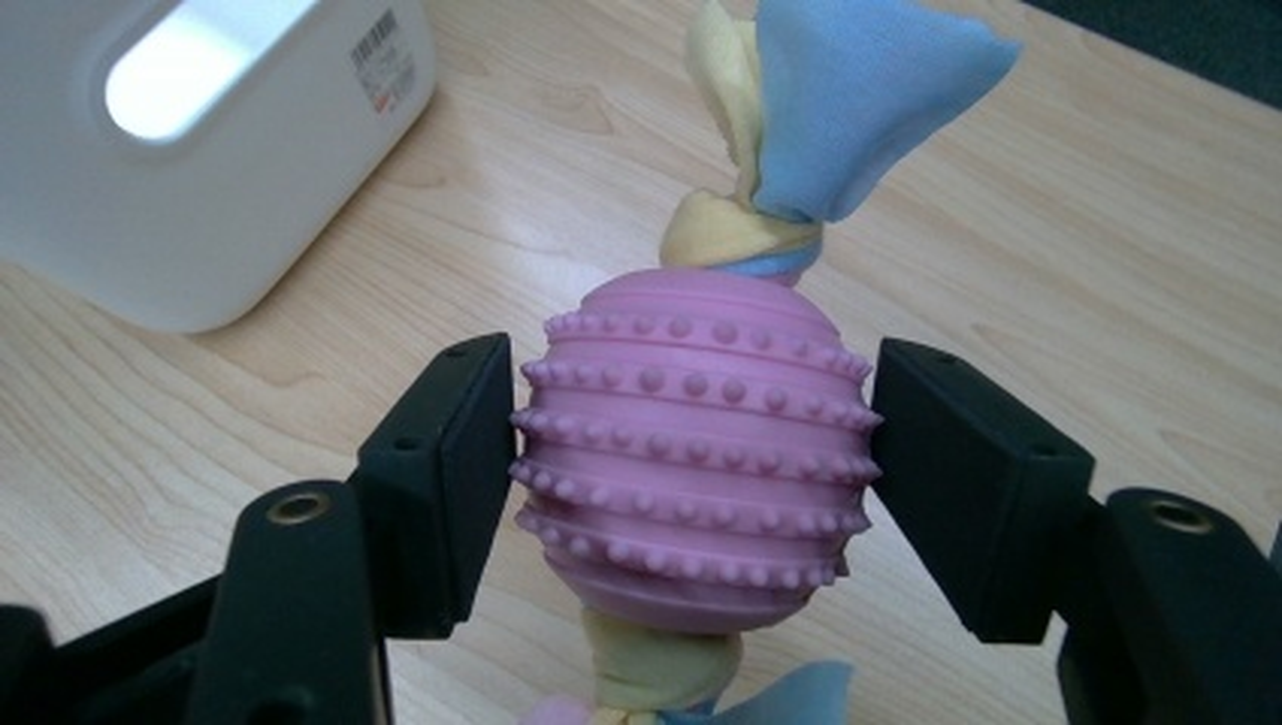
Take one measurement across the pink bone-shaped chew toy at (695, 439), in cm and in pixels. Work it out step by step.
True span ≈ 4.4 cm
Edge pixels: (685, 629), (705, 270)
Span in pixels = √((705 − 685)² + (629 − 270)²) = 360 px
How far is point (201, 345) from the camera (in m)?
0.26
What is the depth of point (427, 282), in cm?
26.7
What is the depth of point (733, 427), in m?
0.07
